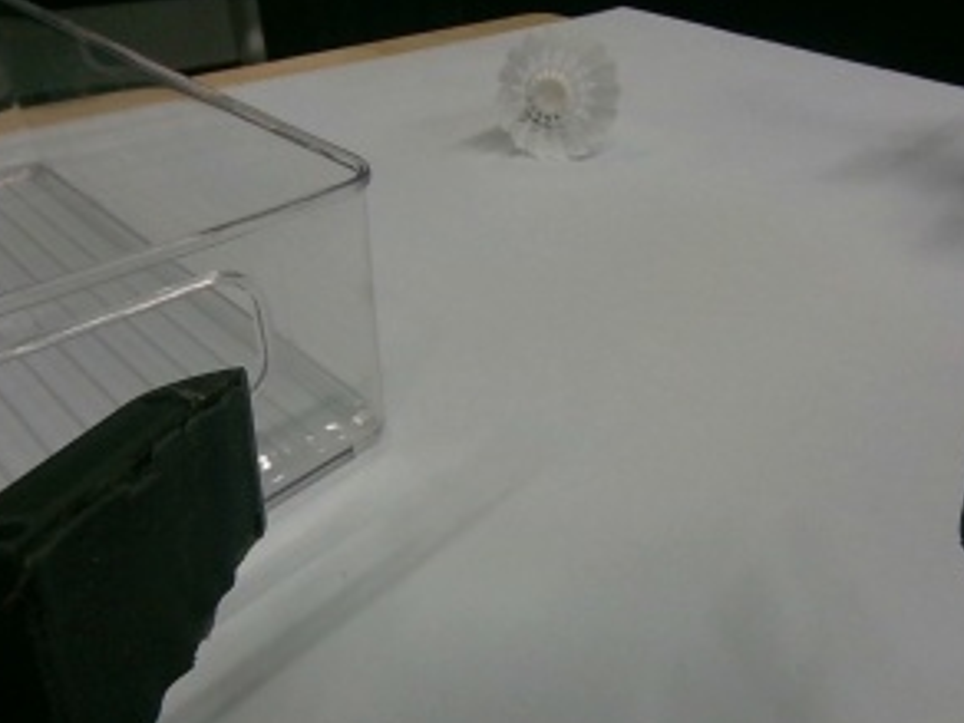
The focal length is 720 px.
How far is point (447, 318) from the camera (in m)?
0.25
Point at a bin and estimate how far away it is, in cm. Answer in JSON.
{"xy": [57, 288], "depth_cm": 11.8}
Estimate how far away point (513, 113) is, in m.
0.37
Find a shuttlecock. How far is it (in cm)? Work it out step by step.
Location: (556, 90)
Opposite edges: (549, 155), (566, 37)
Size in the image = sqrt((566 - 549)^2 + (155 - 37)^2) = 119 px
Real size: about 5.9 cm
Distance from the camera = focal length * real size / size in the image = 720 * 5.9 / 119 = 35.7 cm
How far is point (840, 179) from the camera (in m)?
0.38
